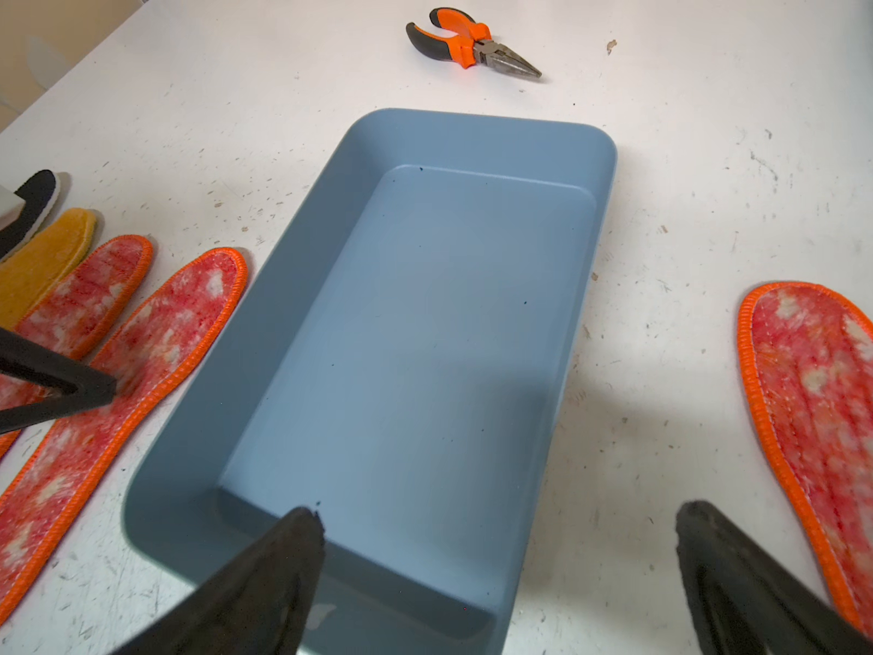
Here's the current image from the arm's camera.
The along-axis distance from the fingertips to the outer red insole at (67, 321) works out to 17.8 cm.
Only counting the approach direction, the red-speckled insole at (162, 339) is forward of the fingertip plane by 15.5 cm.
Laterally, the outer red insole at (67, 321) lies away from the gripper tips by 31.8 cm left.
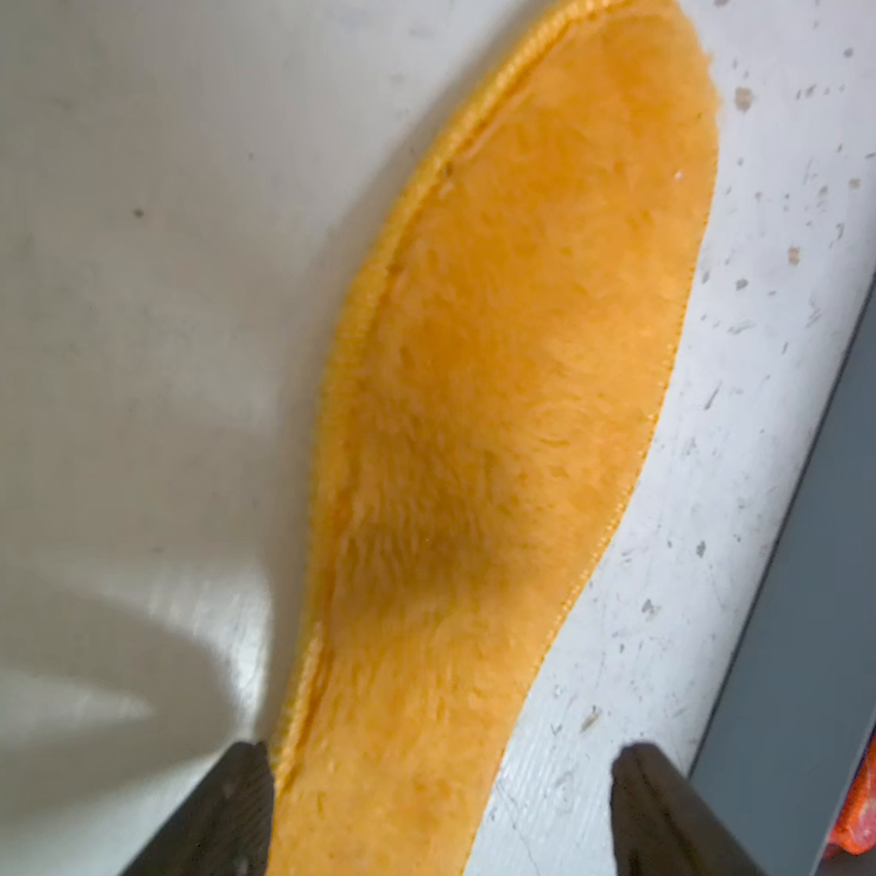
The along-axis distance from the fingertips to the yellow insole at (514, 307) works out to 4.1 cm.
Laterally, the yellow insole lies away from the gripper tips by 1.2 cm right.
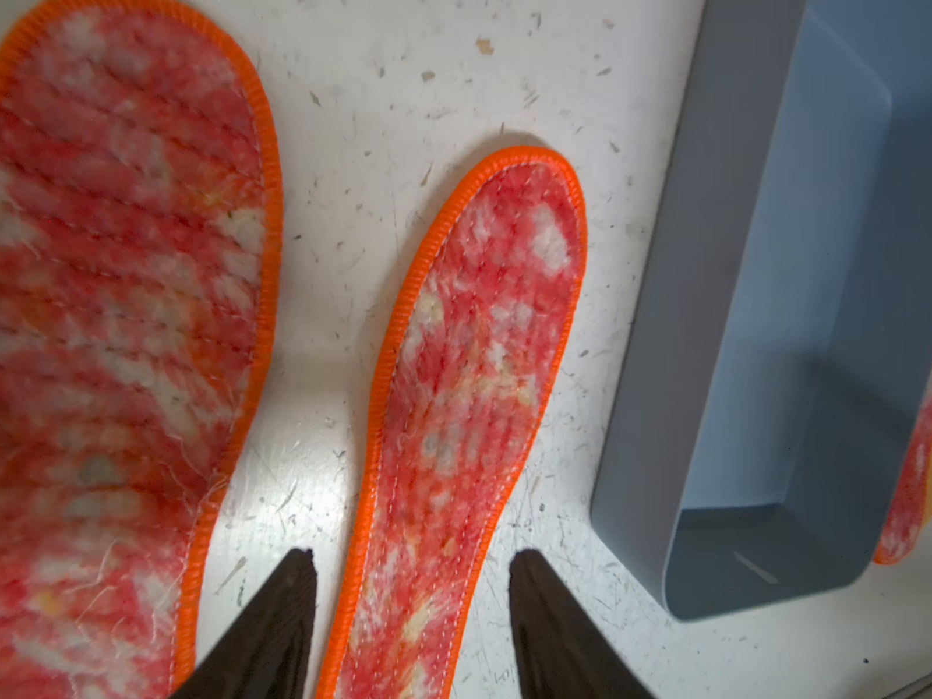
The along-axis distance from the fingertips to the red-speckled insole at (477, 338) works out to 6.3 cm.
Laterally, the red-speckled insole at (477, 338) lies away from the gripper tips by 2.2 cm right.
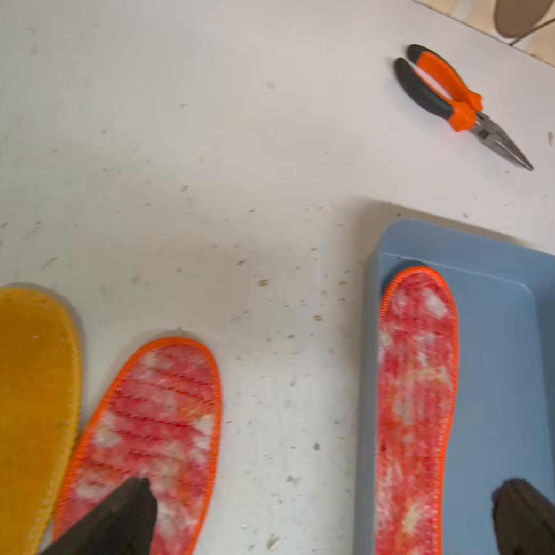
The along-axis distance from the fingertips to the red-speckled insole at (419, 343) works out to 15.8 cm.
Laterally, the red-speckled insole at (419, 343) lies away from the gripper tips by 6.8 cm right.
